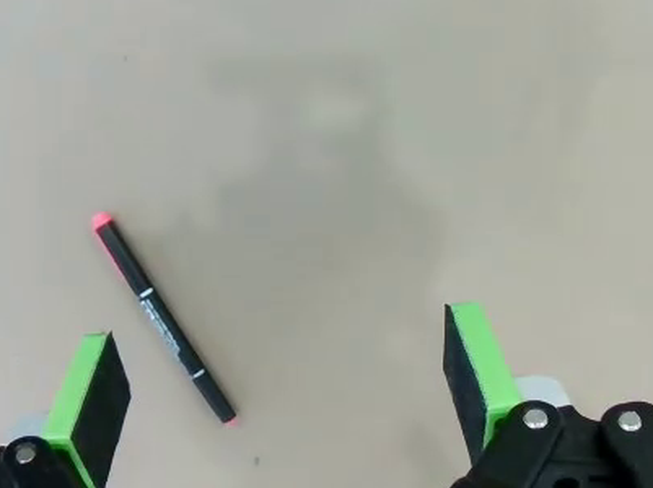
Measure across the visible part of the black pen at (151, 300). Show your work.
True size ≈ 13.5 cm
Edge pixels: (97, 214), (229, 421)
Size in the image = √((229 − 97)² + (421 − 214)²) = 246 px
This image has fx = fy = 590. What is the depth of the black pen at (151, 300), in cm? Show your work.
Depth = focal length × true size ÷ size in the image = 590 × 13.5 ÷ 246 = 32.4 cm
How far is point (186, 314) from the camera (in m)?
0.315
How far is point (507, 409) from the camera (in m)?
0.105
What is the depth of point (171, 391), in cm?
31.9
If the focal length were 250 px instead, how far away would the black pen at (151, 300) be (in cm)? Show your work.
Depth = focal length × true size ÷ size in the image = 250 × 13.5 ÷ 246 = 13.7 cm
